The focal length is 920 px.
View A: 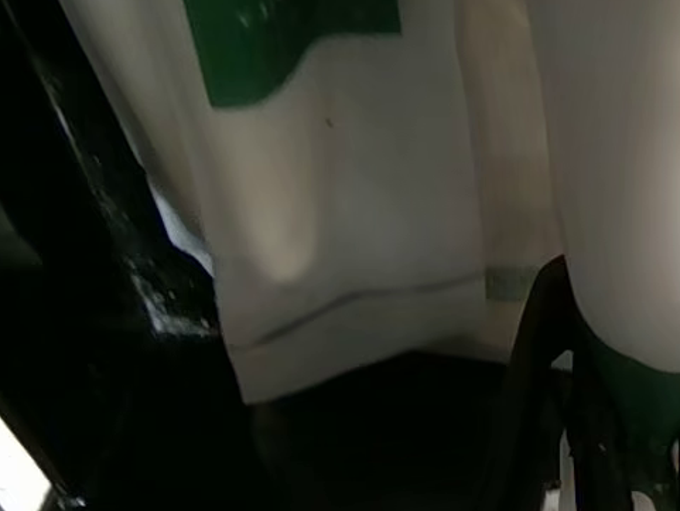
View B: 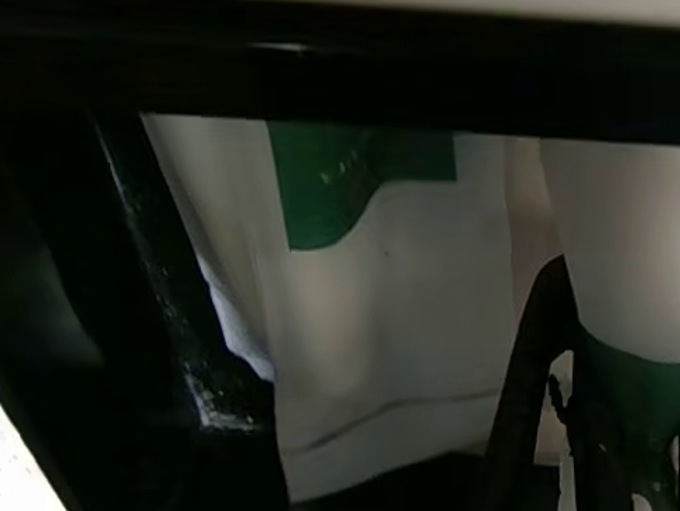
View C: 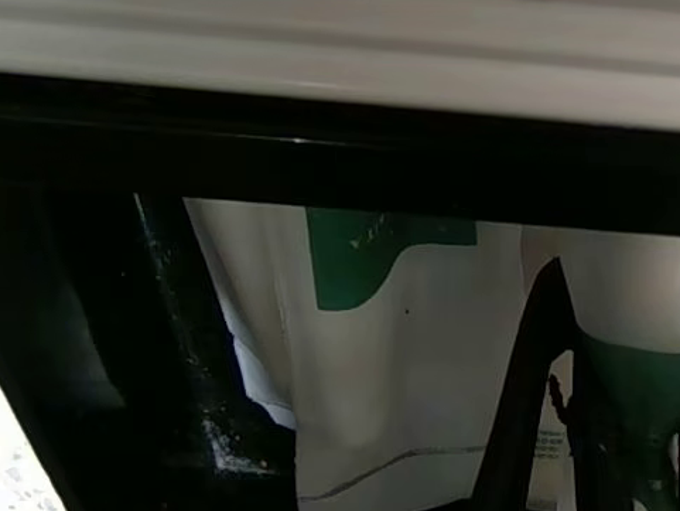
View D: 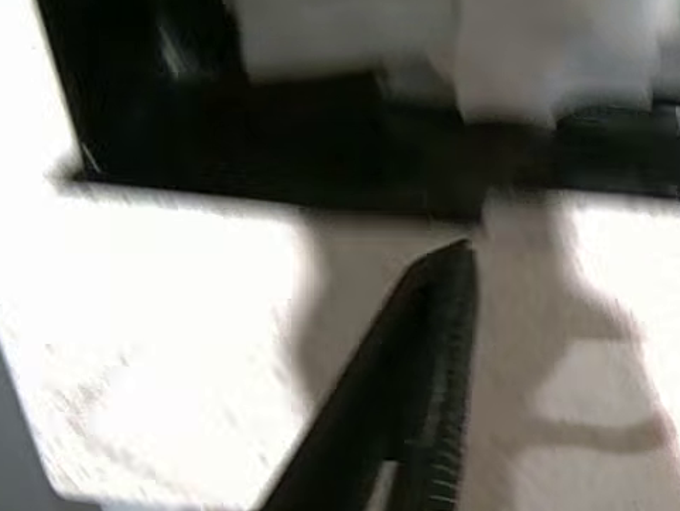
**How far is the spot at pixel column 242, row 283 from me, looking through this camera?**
about 10.5 in

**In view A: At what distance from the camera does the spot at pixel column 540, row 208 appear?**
about 5.5 in

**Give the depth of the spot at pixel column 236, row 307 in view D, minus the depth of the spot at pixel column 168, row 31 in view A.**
6.4 in

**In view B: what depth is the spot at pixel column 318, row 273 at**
about 5.0 in

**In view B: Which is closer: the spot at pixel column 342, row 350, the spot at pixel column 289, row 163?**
the spot at pixel column 289, row 163

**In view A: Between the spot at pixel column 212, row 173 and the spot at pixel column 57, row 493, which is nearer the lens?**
the spot at pixel column 212, row 173

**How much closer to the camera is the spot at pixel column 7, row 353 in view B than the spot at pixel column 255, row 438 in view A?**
1.5 in

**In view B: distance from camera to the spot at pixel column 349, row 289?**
about 5.2 in

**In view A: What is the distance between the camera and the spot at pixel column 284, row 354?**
about 5.8 in

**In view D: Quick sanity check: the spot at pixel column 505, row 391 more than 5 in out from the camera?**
yes

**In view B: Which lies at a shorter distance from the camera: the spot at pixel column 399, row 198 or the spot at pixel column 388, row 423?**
the spot at pixel column 399, row 198

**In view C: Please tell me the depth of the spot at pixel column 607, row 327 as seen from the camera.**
about 3.8 in

